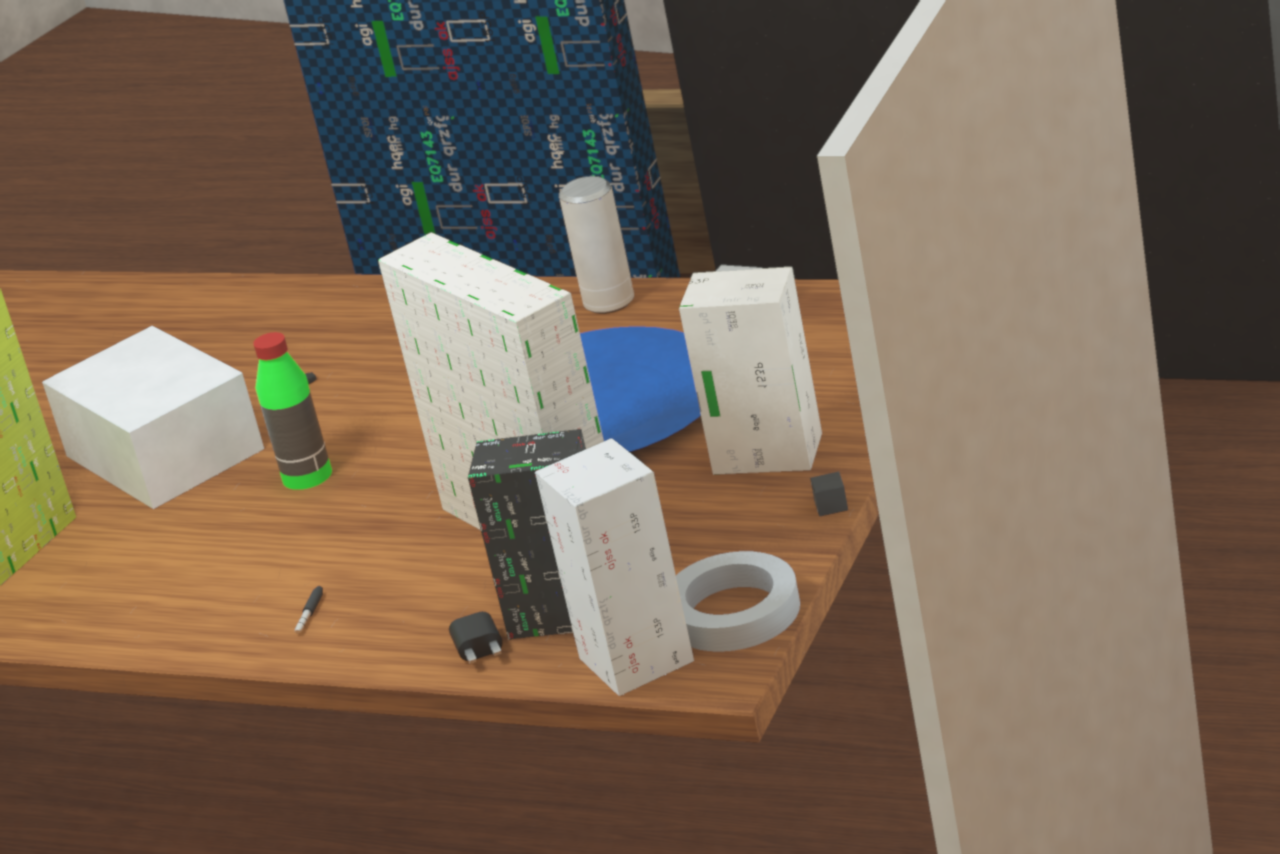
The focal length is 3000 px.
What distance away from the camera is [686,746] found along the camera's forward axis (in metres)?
3.611

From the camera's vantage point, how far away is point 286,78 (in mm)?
5680

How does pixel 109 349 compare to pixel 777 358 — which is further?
pixel 109 349

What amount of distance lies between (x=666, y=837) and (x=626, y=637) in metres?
1.062

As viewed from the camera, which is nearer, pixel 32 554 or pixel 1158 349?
pixel 32 554

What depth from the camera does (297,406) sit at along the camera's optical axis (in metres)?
2.820

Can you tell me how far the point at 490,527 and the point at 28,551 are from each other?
56.0 cm

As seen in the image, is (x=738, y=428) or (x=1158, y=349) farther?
(x=1158, y=349)

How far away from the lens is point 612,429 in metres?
2.841

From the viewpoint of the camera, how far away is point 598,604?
7.947 ft

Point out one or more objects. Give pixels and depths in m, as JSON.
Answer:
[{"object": "block", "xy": [829, 494], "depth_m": 2.637}]

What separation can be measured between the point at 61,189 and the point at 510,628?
3067 millimetres

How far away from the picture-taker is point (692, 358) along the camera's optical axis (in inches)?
105.57

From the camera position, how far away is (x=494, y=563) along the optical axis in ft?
8.305

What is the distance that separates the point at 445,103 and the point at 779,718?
1094 mm

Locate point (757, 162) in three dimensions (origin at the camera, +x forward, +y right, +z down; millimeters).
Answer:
(4181, 164, -369)

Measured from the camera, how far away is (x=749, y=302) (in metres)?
2.640

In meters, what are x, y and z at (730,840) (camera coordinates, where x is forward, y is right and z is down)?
(3.439, 0.104, 0.475)
